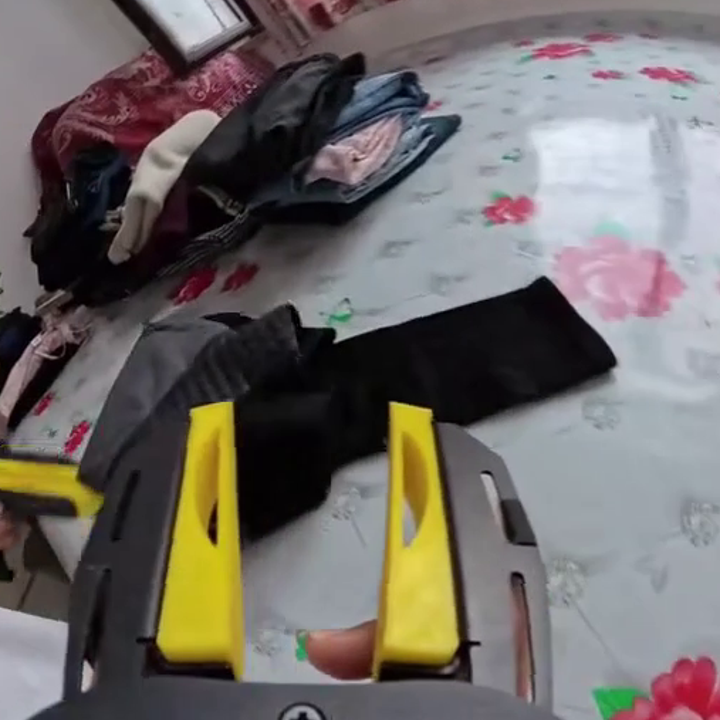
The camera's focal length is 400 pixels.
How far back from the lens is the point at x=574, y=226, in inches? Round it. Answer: 17 inches
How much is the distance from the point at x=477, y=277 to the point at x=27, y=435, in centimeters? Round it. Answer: 96 centimeters
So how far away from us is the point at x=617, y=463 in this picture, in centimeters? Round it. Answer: 26 centimeters
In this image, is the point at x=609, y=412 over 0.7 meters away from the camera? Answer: nope
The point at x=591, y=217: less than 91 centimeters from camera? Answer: yep
